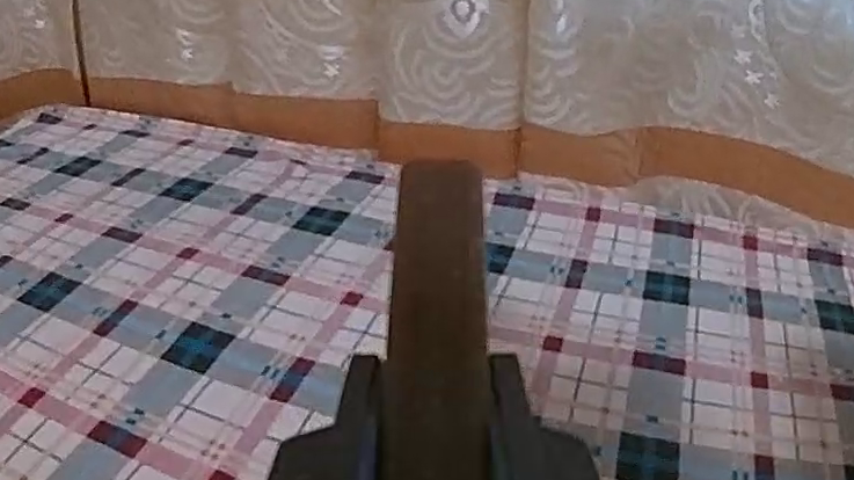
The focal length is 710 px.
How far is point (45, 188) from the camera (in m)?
0.366
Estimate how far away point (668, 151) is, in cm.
38.5
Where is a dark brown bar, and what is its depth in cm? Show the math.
Pixel: (436, 386)
Edges: (379, 446), (486, 447)
Size in pixels = √((486 - 379)² + (447 - 446)²) = 107 px
True size ≈ 1.6 cm
Distance from the camera = focal length · true size / size in pixels = 710 · 1.6 / 107 = 10.6 cm
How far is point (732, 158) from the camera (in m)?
0.376
